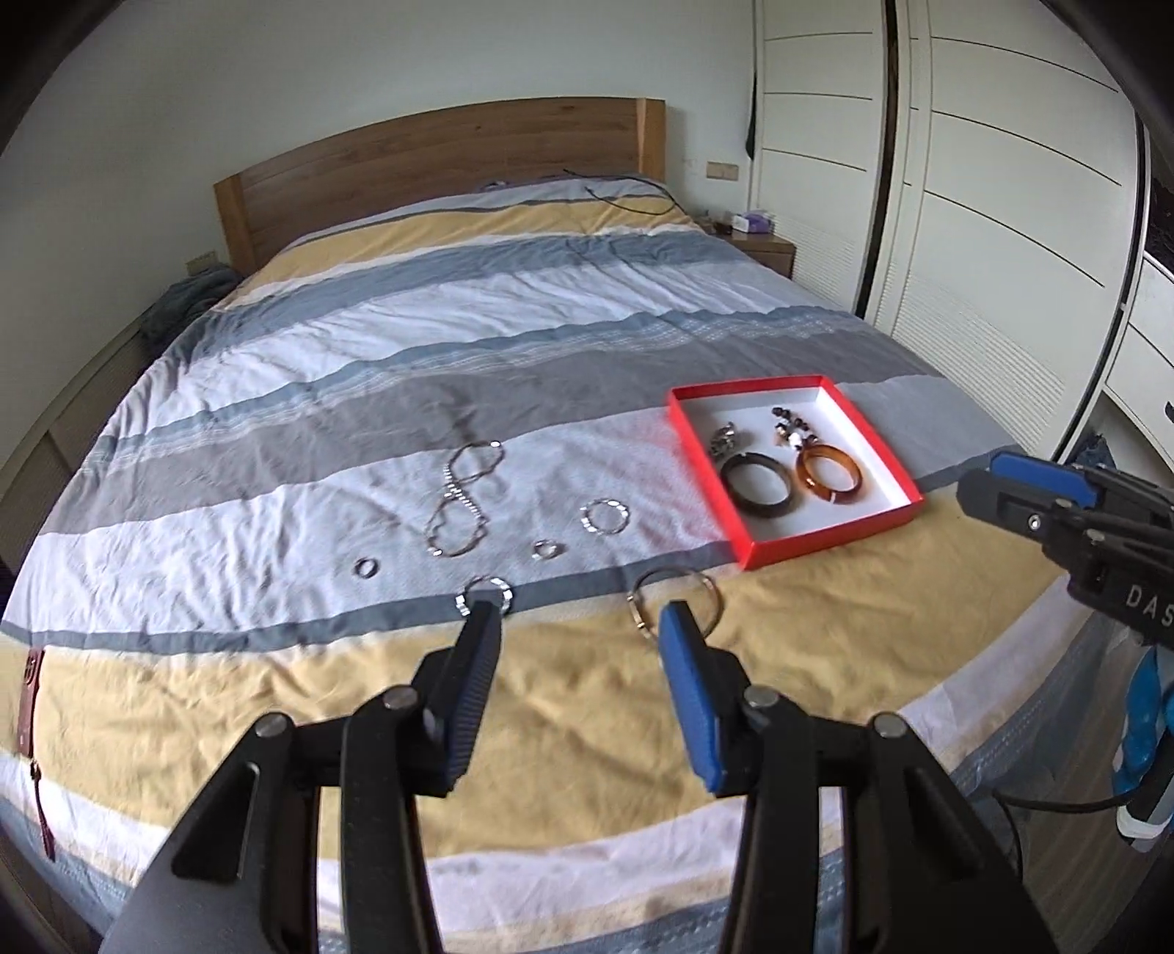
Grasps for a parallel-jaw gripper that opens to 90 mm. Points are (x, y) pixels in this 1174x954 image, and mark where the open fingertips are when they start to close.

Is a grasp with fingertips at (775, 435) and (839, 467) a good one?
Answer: No

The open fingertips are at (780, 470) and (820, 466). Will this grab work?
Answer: Yes

